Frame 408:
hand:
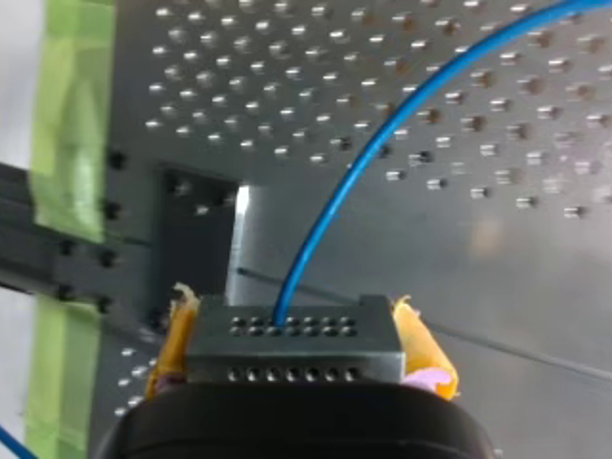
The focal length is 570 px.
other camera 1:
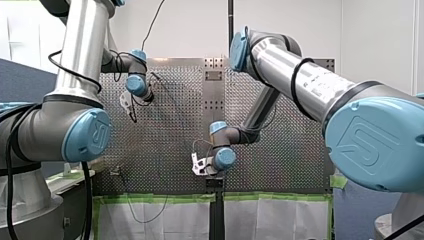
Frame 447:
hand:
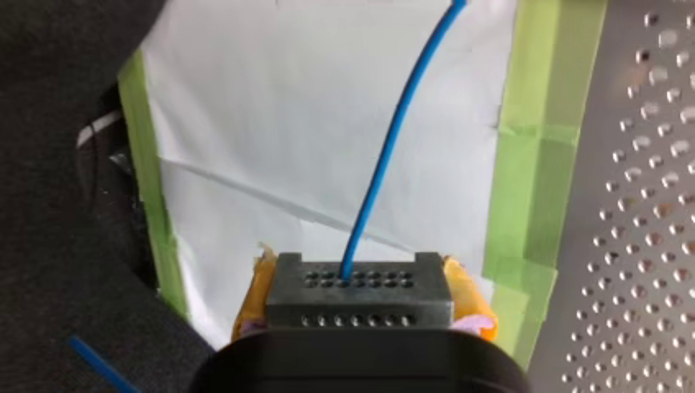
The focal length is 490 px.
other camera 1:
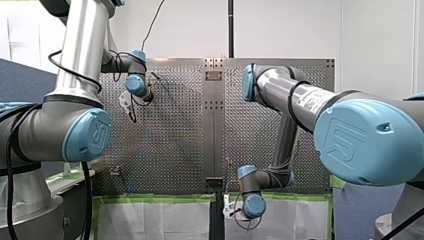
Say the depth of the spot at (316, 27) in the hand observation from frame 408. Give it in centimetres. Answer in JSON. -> {"estimate_cm": 28.6}
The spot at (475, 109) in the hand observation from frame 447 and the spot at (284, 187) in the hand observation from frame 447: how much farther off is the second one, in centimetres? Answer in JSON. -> {"estimate_cm": 12.6}
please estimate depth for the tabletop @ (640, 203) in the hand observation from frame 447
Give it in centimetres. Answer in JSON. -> {"estimate_cm": 30.8}
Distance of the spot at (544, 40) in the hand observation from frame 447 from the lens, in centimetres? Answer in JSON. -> {"estimate_cm": 30.3}
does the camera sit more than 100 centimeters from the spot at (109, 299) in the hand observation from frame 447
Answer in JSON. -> {"estimate": false}
